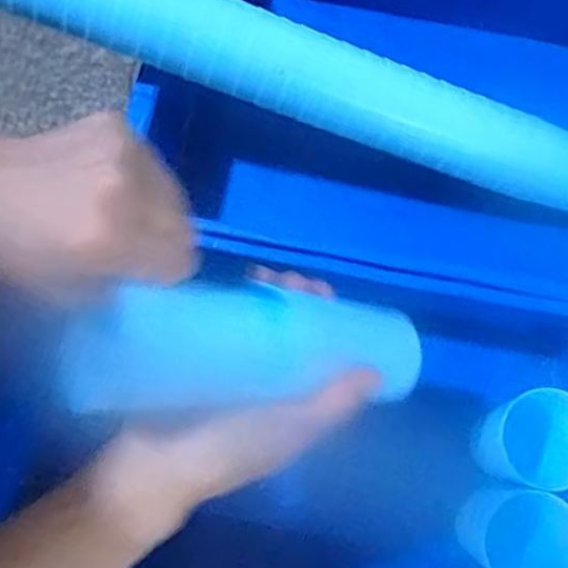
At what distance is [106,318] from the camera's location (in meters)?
0.352

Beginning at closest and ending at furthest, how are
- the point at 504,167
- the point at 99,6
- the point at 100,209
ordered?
1. the point at 100,209
2. the point at 99,6
3. the point at 504,167

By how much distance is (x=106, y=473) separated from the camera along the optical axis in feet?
1.135

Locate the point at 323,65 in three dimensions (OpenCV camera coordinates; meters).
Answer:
(0.028, -0.150, 0.493)

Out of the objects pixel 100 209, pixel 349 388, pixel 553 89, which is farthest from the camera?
pixel 553 89

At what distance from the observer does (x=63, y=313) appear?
13.70 inches

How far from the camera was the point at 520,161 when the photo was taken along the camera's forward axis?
52.9cm

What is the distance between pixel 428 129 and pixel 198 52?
171 mm

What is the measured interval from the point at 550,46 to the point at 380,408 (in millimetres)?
347

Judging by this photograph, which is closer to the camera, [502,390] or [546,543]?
[546,543]

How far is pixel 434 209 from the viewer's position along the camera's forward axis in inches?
22.98

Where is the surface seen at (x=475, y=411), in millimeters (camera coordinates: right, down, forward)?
(147, 98, 539)

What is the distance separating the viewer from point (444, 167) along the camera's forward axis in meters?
0.533

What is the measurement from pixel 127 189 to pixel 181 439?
4.99 inches

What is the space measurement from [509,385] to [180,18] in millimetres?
351

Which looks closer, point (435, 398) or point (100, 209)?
point (100, 209)

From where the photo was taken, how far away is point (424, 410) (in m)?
0.556

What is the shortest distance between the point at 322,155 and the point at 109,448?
0.317 m

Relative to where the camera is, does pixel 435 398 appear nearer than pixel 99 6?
No

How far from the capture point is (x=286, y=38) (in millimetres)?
486

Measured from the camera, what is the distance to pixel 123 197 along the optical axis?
29.6 centimetres

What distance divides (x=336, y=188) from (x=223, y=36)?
167 millimetres

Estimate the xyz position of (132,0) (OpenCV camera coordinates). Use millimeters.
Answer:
(-97, -182, 467)
